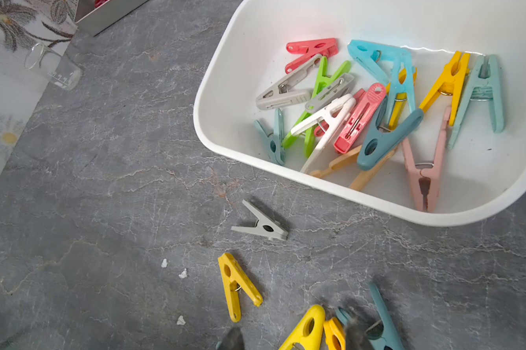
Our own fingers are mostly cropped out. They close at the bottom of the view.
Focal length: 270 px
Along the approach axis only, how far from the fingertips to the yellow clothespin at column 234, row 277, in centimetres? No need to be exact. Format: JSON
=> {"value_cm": 12}
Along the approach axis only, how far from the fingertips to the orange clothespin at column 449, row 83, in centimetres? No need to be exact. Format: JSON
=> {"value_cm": 16}
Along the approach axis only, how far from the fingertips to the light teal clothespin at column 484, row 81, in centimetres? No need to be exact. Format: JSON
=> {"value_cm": 15}
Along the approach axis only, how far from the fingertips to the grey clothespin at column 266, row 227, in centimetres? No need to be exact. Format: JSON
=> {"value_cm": 14}
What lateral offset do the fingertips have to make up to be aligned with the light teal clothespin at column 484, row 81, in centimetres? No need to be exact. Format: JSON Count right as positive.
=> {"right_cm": 14}
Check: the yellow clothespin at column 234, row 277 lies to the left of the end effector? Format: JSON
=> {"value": true}
